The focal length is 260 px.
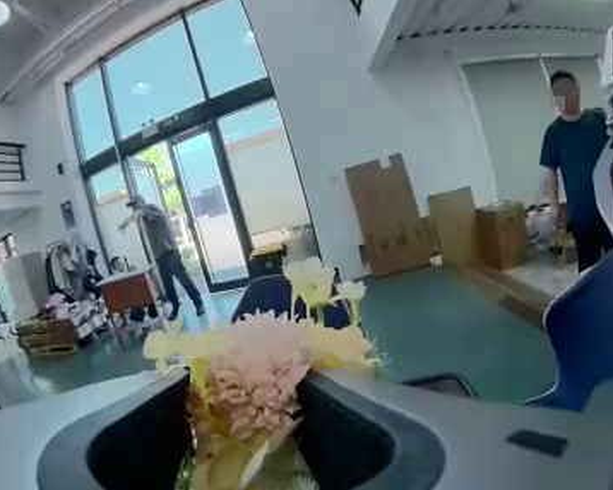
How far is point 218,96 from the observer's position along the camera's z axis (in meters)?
3.12

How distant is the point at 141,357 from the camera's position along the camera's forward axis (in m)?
2.10

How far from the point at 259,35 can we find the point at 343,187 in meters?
2.26

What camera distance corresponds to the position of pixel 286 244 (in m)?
3.54

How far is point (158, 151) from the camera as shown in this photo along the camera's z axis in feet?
10.89

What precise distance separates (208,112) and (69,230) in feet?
9.99

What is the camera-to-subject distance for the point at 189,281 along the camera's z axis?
3.06m

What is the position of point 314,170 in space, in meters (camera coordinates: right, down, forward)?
(0.111, -0.903, 3.125)

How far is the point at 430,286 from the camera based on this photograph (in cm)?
251.9

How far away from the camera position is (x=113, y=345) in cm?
238.9

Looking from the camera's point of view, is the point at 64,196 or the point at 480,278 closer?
the point at 480,278

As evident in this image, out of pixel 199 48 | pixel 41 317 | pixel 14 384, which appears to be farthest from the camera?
pixel 199 48

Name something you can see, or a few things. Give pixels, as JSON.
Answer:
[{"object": "flowers", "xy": [255, 381]}]

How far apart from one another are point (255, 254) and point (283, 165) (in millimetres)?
1236

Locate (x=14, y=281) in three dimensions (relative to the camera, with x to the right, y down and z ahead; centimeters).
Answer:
(-532.4, 74.7, 288.1)

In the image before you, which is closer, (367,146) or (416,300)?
(416,300)

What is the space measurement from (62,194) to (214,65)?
327.8cm

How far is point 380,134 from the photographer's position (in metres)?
3.01
